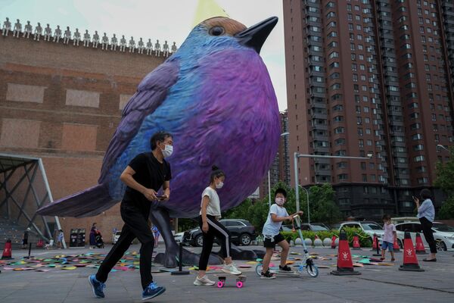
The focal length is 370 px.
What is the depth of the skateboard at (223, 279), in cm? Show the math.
Edge pixels: (217, 281), (245, 281)
True span ~ 34.0 cm
Apparent span = 245 - 217 = 28 px
Depth = focal length * true span / apparent span = 370 * 34.0 / 28 = 449.3 cm
